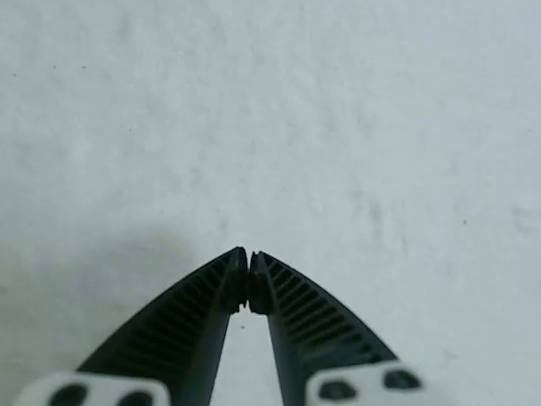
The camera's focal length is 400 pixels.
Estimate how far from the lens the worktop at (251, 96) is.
Roughly 7.4 in
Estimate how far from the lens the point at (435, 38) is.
Roughly 8.9 in
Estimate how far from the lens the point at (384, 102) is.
Roughly 8.2 in
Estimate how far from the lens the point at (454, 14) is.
Roughly 9.1 in
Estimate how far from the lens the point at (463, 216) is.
Roughly 8.2 in
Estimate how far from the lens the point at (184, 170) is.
Roughly 6.8 in
